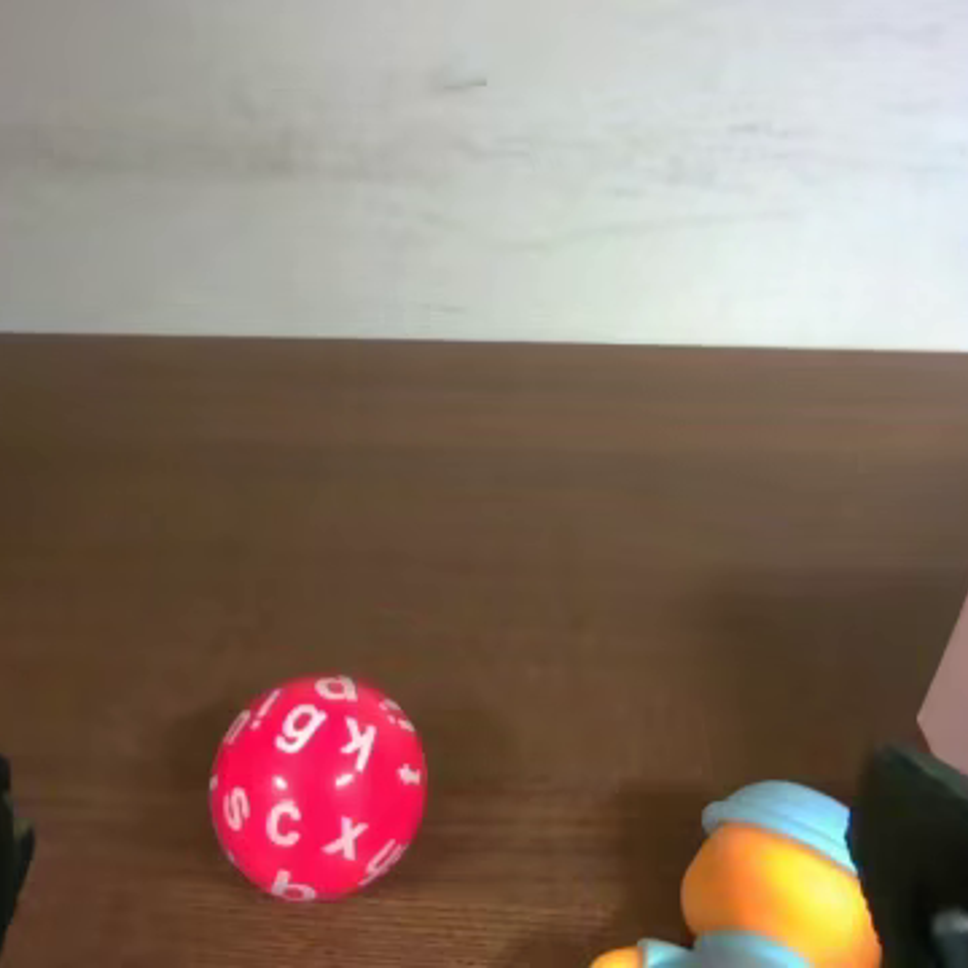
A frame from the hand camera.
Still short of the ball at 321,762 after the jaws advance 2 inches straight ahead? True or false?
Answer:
True.
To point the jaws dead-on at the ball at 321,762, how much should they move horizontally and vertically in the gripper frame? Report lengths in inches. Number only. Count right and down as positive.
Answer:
(-1.3, 4.0)
